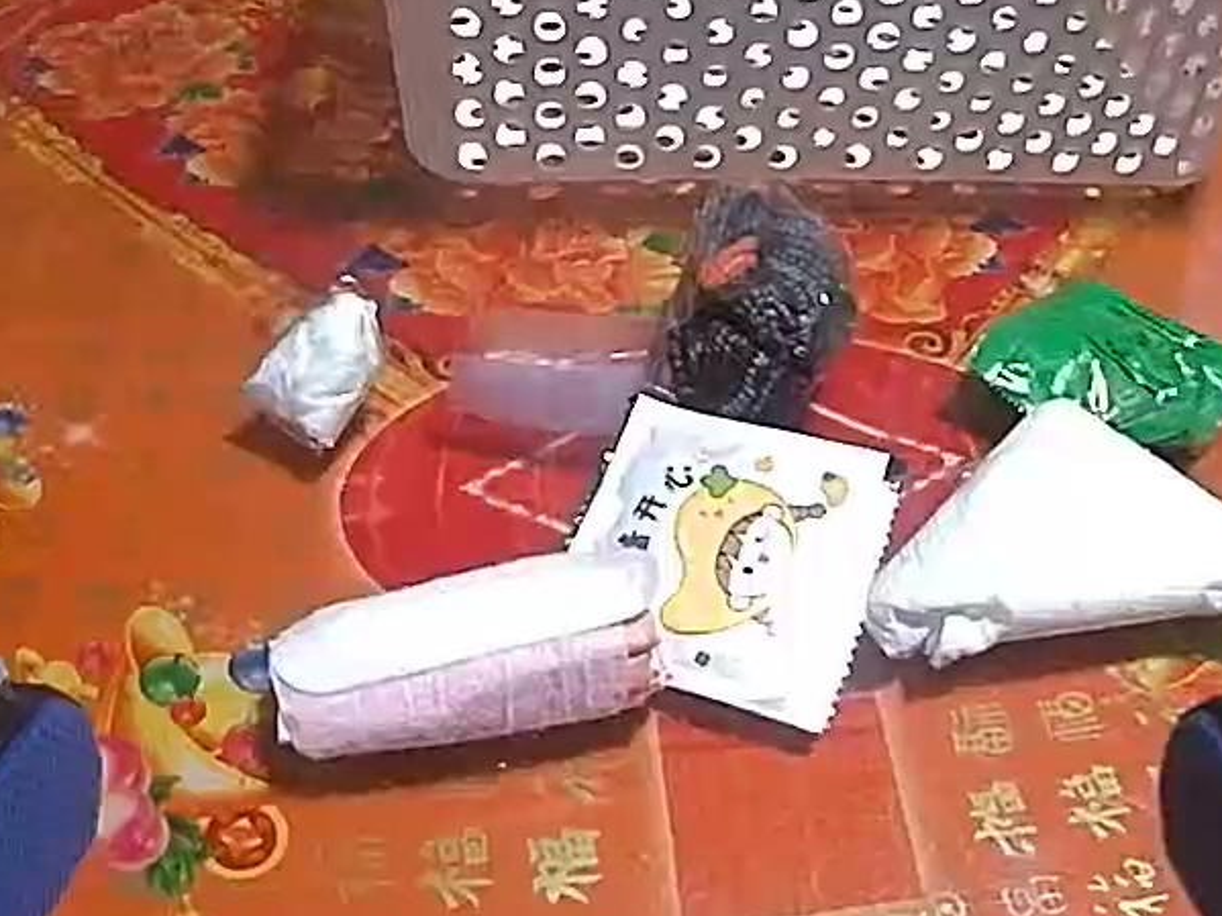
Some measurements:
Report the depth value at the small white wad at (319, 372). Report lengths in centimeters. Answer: 29.3 centimeters
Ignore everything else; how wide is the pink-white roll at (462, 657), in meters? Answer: 0.033 meters
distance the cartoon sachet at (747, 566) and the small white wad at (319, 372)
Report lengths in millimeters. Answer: 111 millimeters
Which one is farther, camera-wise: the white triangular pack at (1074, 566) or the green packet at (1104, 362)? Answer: the green packet
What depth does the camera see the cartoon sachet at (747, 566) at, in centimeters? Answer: 26.1 centimeters
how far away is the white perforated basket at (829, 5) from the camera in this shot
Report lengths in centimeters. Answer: 33.3 centimeters
